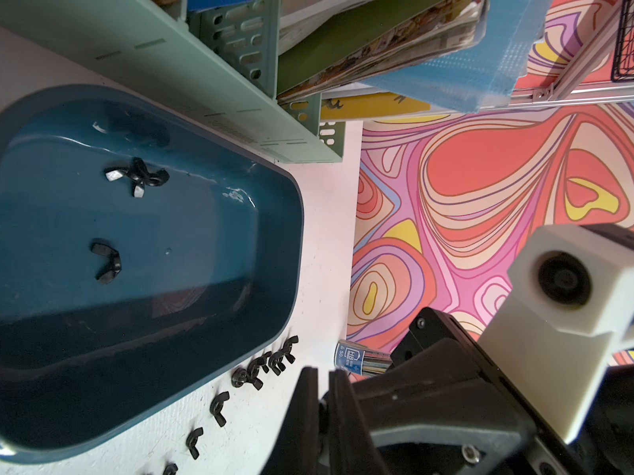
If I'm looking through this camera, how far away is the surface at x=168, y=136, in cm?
Roughly 17.3 centimeters.

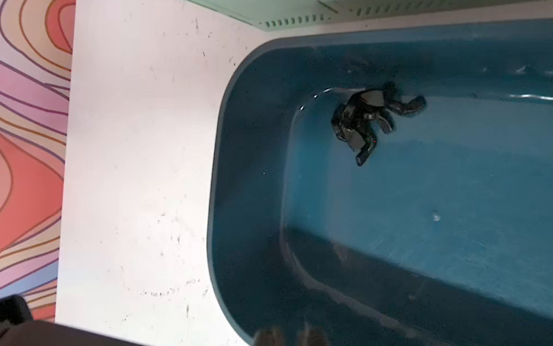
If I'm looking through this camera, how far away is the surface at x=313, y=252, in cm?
Roughly 27.4 centimeters.

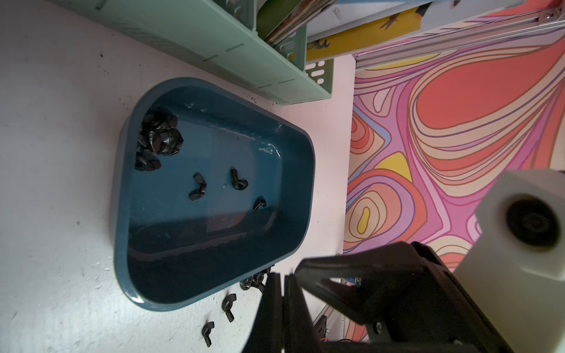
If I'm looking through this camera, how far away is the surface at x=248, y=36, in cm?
Roughly 15.3 centimeters.

